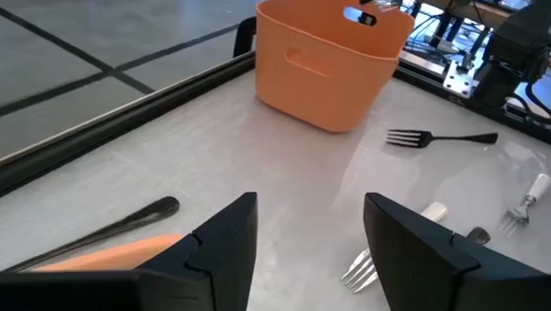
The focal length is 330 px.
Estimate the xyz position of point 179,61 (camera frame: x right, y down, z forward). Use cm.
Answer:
(-65.4, -64.2, 221.8)

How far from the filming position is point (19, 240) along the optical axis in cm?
25.2

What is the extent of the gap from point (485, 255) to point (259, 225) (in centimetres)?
25.5

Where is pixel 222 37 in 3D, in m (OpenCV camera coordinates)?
(-0.439, -0.985, 2.700)

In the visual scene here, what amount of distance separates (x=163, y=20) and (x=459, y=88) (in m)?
2.703

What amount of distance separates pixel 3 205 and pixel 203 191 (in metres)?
0.165

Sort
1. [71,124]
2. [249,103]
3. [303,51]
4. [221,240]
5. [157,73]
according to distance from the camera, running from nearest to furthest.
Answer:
[221,240], [303,51], [249,103], [71,124], [157,73]

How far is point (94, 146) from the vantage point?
0.341 meters

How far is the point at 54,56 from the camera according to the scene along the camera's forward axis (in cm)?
196.7

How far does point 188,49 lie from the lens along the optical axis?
94.73 inches

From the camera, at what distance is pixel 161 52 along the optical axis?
89.58 inches

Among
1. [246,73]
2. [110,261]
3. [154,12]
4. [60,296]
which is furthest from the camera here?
[154,12]

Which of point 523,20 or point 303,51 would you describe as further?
point 523,20

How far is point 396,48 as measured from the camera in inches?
21.52

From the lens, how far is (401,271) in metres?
0.080

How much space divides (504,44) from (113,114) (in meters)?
0.594

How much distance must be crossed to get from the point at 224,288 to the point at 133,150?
0.320 m

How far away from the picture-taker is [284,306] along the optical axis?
0.251 m

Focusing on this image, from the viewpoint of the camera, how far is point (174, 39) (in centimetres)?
248.3

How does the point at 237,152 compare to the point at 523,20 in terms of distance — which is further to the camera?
the point at 523,20

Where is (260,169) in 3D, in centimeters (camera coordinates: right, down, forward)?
(-1.6, 1.5, 37.0)

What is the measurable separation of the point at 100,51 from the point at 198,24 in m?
0.961

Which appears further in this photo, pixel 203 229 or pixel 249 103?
pixel 249 103
